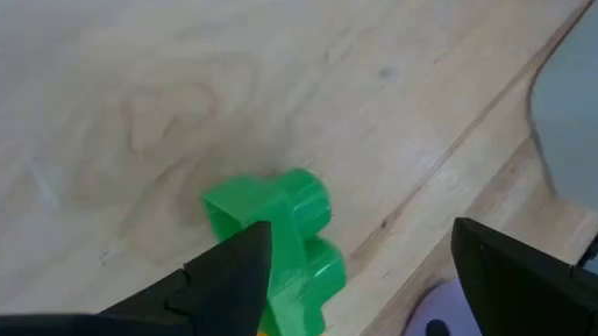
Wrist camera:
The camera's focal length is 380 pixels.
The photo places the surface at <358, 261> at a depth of 0.188 m.
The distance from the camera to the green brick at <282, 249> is 0.123 m.
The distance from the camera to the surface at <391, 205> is 0.190 m.
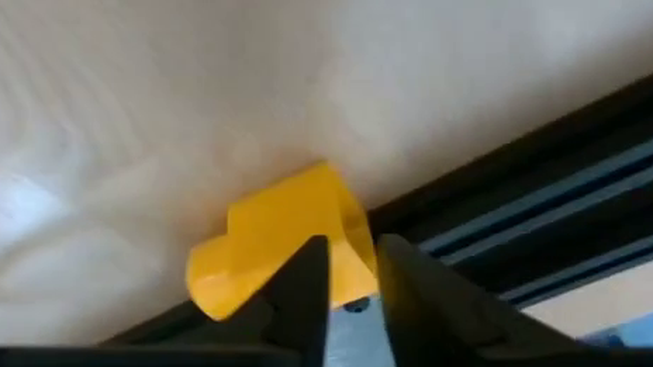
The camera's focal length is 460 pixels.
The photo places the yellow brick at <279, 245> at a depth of 0.125 m.
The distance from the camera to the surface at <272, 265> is 0.123 m.
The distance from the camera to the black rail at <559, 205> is 0.139 m.
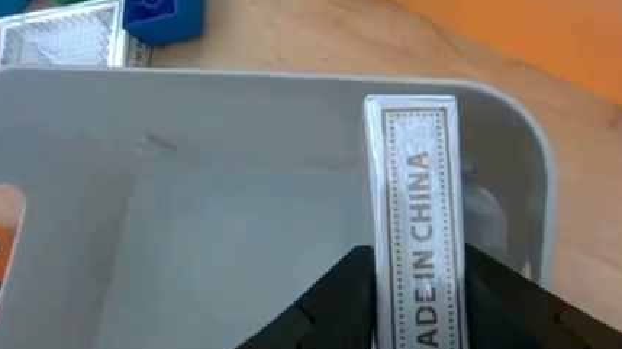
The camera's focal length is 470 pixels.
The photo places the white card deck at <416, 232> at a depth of 0.088 m.
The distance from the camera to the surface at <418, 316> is 0.085 m.
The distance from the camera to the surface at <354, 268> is 0.088 m.
